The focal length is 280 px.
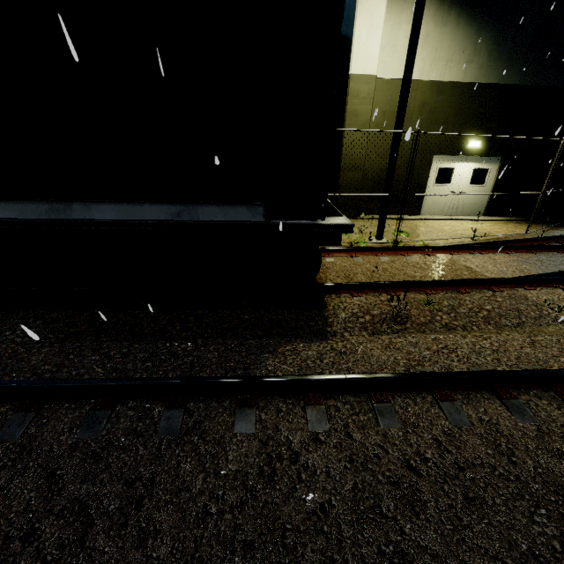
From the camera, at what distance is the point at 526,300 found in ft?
17.5

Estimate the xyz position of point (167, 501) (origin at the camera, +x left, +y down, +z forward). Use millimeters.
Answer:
(869, 1675, 2148)

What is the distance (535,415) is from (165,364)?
4154mm

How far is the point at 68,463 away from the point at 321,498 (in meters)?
2.13

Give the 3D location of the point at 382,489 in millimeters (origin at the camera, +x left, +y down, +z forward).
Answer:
(-804, 1667, 2266)

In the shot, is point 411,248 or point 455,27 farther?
point 455,27

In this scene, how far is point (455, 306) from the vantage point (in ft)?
16.6

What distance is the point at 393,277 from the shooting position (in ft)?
20.1

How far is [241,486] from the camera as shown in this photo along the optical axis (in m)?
2.26

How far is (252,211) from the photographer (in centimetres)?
421

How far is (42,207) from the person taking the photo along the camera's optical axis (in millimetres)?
4016

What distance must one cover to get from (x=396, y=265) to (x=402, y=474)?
16.7ft

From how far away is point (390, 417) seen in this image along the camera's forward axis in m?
2.86

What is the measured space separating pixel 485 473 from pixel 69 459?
140 inches

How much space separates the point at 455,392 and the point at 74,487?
3.74 meters

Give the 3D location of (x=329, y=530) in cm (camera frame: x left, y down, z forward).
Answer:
(-34, 177, 201)

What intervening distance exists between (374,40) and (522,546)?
41.3 feet

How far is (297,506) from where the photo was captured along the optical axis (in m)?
2.14

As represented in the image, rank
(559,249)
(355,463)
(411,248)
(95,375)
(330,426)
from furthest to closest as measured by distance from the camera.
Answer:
(559,249)
(411,248)
(95,375)
(330,426)
(355,463)

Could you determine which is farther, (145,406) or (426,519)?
(145,406)

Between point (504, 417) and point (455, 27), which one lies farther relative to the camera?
point (455, 27)

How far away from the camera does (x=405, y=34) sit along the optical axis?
9.88 metres

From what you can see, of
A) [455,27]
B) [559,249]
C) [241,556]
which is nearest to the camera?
[241,556]
